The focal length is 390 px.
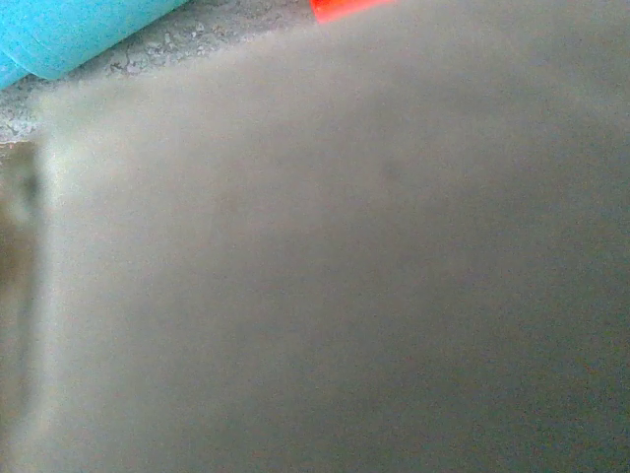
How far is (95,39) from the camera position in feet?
0.45

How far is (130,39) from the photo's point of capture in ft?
0.50

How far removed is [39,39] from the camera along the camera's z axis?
0.432ft

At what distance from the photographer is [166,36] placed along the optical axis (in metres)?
0.15

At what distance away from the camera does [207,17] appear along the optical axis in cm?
14.8

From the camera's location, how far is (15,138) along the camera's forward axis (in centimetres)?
16.2
